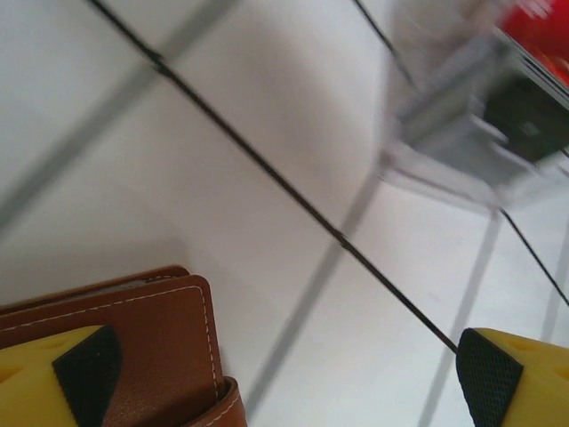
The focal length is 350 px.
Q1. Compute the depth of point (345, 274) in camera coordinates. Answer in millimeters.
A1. The camera is 152 mm from point (345, 274).

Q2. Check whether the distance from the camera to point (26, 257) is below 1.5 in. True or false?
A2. false

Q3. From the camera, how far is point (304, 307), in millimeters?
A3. 140 mm, roughly.

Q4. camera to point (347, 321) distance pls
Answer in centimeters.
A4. Approximately 15.1 cm.

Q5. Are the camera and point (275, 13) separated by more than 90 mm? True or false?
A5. true

